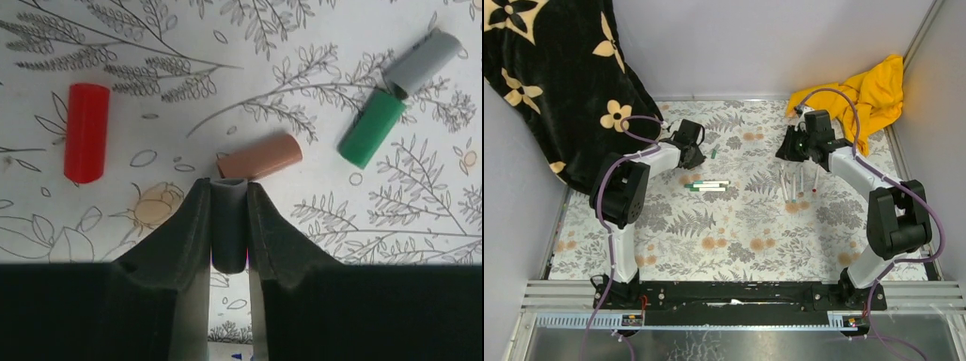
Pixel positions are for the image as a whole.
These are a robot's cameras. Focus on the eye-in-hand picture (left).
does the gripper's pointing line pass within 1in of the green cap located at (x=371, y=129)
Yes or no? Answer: No.
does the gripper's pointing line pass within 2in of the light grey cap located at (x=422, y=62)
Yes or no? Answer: No.
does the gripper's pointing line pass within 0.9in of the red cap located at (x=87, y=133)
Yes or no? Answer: No.
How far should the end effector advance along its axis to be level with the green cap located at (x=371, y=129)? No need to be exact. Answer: Something like 2cm.
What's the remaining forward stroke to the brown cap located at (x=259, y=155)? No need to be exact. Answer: I'd say 1cm.
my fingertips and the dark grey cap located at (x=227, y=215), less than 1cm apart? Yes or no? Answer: No.
